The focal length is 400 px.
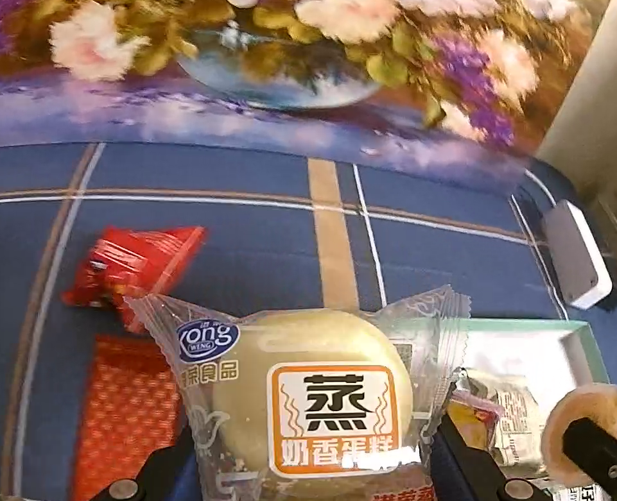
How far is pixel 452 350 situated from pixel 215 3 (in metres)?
0.288

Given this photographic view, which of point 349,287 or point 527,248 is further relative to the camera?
point 527,248

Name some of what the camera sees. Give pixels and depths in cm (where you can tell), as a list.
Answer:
- clear-wrapped pale steamed cake (312,391)
- green-rimmed white tray (585,346): 27.7 cm
- flower painting (255,0): 25.6 cm

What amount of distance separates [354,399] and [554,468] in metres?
0.125

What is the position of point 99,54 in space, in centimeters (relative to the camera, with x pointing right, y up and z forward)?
(-16.8, 16.7, 26.1)

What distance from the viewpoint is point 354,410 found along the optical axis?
87 mm

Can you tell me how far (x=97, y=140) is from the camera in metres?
0.312

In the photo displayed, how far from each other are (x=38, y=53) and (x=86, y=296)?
22.2 centimetres

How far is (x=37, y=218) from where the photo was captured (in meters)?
0.252

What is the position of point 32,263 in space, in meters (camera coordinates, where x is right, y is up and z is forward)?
(-0.194, -0.001, 0.229)

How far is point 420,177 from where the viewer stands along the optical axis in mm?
384

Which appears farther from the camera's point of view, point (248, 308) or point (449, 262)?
point (449, 262)

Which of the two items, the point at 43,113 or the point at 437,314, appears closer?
the point at 437,314

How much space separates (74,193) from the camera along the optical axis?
27.3cm

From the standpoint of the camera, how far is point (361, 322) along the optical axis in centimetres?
10.3

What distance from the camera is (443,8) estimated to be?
0.268 meters

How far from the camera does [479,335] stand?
0.269 m

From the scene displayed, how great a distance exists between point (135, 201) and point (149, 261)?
104 millimetres
